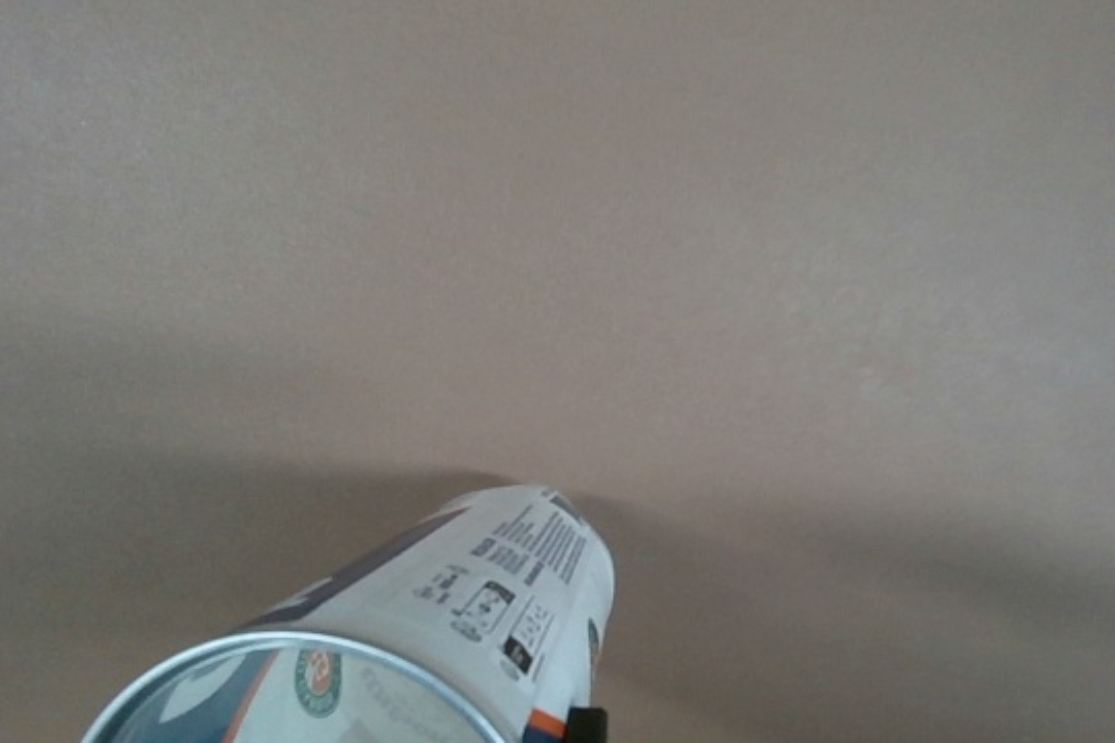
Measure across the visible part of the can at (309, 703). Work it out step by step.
Real size ≈ 7.4 cm
Opposite edges: (130, 687), (564, 726)
Apparent size = sqrt((564 - 130)^2 + (726 - 687)^2) = 436 px
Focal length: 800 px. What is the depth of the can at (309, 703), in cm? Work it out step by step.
Distance = focal length * real size / apparent size = 800 * 7.4 / 436 = 13.6 cm
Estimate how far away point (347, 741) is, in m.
0.189
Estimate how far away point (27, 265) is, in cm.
30.9
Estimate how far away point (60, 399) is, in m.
0.320
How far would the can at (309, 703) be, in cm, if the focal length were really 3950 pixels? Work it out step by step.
Distance = focal length * real size / apparent size = 3950 * 7.4 / 436 = 67.0 cm
